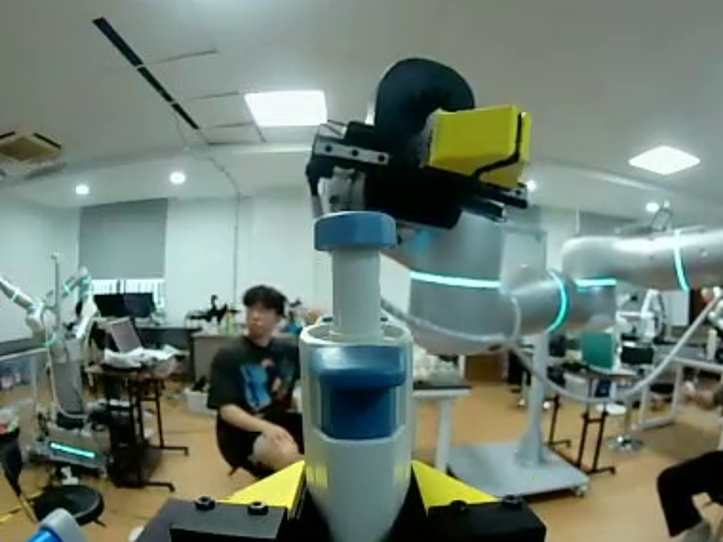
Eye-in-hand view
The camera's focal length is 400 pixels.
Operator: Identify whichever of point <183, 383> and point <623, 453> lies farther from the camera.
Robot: Point <183, 383>.
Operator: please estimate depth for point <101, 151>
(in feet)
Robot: 11.2 ft.
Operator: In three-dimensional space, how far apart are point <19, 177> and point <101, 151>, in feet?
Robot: 4.2 ft.
